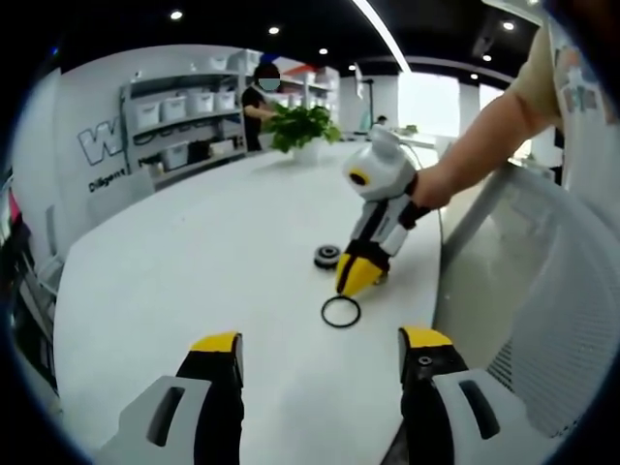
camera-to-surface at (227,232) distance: 15.7 in
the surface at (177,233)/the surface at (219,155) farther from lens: The surface at (219,155)
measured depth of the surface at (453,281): 12.6 in
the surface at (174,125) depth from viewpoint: 61.5 in
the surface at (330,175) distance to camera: 28.3 in
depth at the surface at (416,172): 8.9 in
